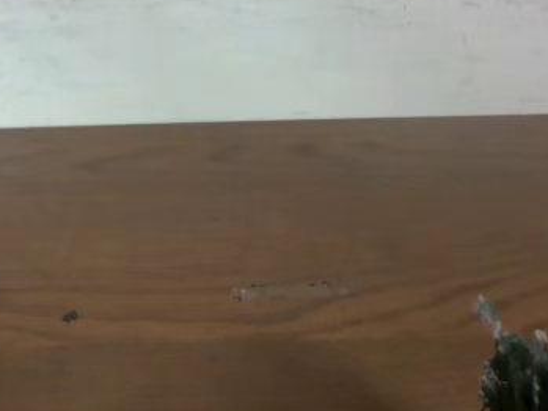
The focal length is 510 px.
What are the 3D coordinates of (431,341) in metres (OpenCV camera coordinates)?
(0.097, 0.085, 0.328)

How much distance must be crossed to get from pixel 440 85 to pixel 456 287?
325 mm

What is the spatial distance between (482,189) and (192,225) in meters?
0.271

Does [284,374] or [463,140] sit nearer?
[284,374]

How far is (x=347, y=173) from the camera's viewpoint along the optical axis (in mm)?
514

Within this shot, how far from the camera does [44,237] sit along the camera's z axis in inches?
15.91

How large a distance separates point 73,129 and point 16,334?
335 mm

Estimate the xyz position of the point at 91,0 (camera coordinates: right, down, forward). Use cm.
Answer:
(-19.6, -22.0, 52.8)

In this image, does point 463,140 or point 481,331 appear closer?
point 481,331

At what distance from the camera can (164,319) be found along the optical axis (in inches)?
13.14

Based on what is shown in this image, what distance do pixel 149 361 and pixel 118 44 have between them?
38.7cm

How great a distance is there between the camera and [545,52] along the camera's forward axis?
2.008 feet

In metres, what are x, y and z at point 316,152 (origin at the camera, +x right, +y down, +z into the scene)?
(0.043, -0.056, 0.550)

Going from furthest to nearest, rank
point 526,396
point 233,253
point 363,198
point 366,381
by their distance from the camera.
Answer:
point 363,198, point 233,253, point 366,381, point 526,396

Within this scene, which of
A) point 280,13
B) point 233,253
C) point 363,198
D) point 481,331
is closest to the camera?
point 481,331

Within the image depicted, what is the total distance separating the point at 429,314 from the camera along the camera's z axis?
0.348m

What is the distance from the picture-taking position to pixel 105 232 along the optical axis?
0.414 metres

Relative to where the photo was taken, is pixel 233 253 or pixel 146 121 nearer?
pixel 233 253

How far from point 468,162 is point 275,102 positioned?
222mm

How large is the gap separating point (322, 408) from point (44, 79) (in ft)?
1.585

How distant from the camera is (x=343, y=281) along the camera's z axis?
0.373 meters

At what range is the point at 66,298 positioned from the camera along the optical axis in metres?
0.345

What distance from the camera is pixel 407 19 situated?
1.892ft
